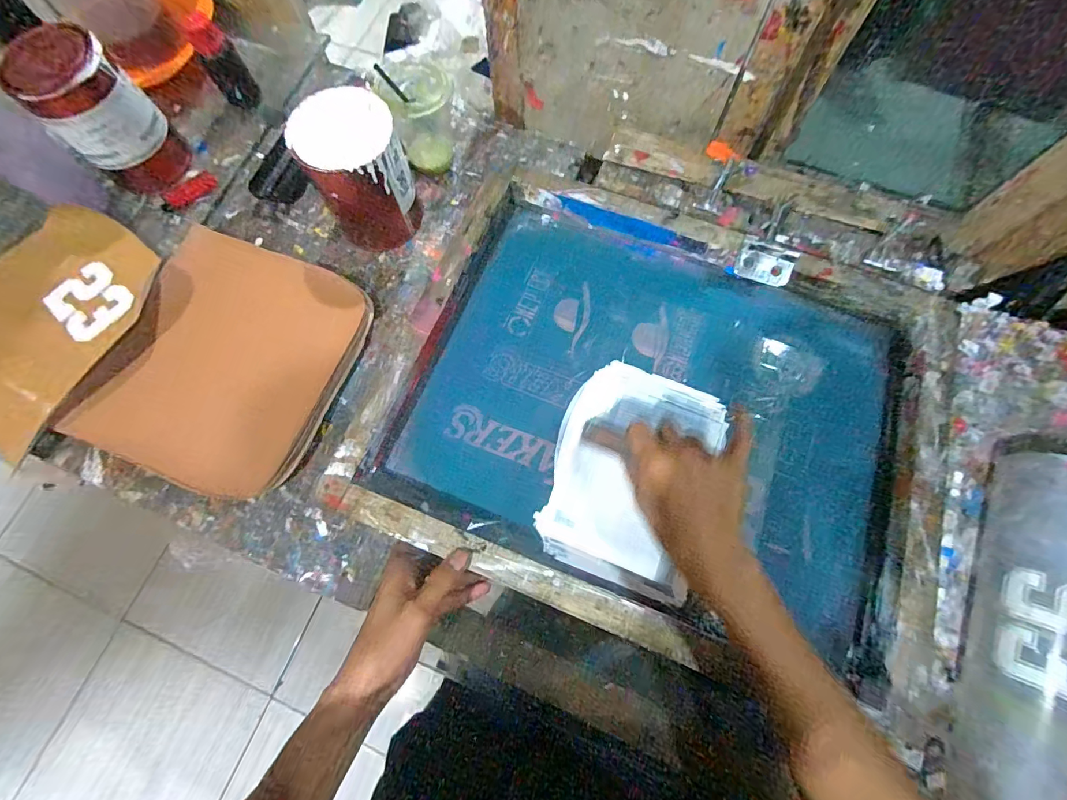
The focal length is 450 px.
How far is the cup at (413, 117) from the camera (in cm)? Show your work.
Endpoints: (422, 59), (422, 173)
Real size: about 14.6 cm
Apparent size = 173 - 59 = 114 px
Depth = focal length * real size / apparent size = 450 * 14.6 / 114 = 57.6 cm
